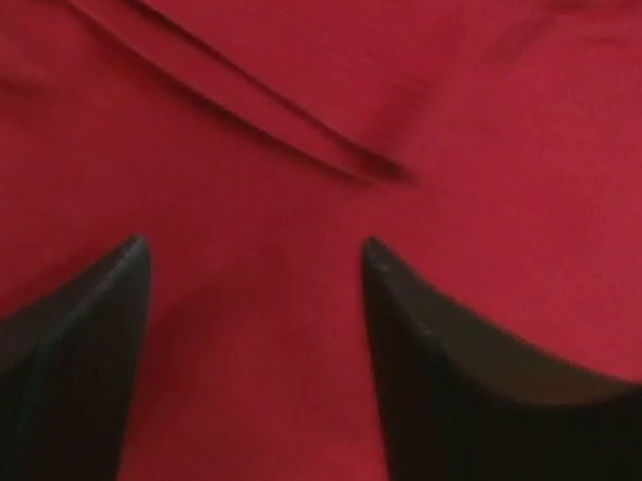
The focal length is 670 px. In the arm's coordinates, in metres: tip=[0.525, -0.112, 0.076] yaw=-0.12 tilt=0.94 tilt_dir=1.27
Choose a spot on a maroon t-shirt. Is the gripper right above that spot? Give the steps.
Maroon t-shirt: pixel (581, 143)
Going straight down, the gripper lands at: (221, 240)
Offset right in the image ≈ 0.123 m
Offset up in the image ≈ 0.030 m
Image right, in the arm's axes = (cos(yaw), sin(yaw)) = (cos(-0.12), sin(-0.12)) = (0.993, -0.120)
Image up, in the arm's axes = (-sin(yaw), cos(yaw)) = (0.120, 0.993)
Move = offset right × image right + offset up × image up = 0.123 × (0.993, -0.120) + 0.030 × (0.120, 0.993) = (0.126, 0.015) m
Goal = tip + move = (0.525, -0.112) + (0.126, 0.015) = (0.651, -0.097) m
Length of the move = √(0.126² + 0.015²) = 0.127 m
Lined up (within 0.02 m)? 0.127 ≥ 0.02, so no
